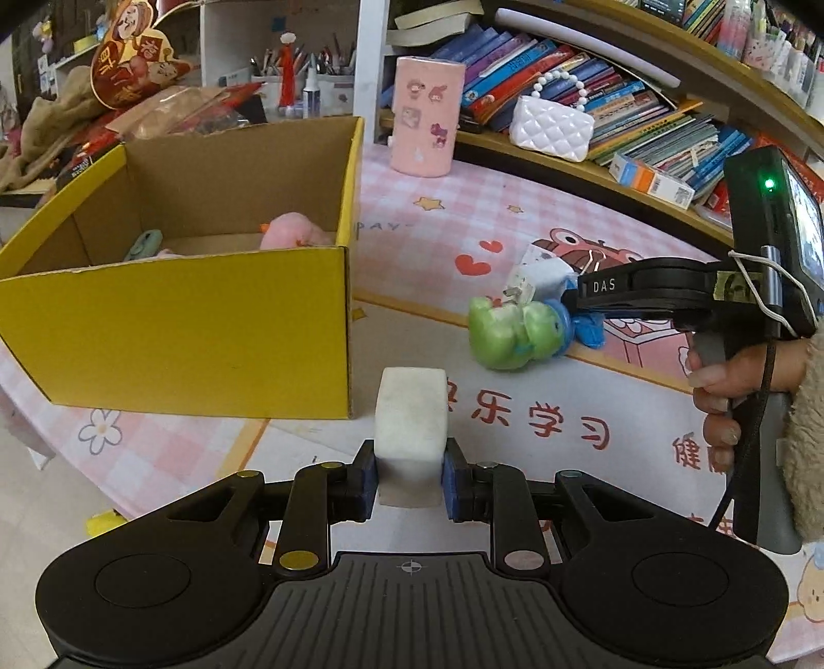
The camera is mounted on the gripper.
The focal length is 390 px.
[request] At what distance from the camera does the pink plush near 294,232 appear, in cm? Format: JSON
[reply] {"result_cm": 26.8}
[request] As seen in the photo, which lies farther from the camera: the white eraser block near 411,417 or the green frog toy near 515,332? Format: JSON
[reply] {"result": "green frog toy"}
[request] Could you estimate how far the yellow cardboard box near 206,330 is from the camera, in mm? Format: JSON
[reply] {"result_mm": 157}
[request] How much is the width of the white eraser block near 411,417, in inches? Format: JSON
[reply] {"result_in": 1.0}
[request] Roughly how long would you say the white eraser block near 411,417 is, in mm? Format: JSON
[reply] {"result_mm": 57}
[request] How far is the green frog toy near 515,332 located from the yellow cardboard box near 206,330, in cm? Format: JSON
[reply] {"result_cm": 17.9}
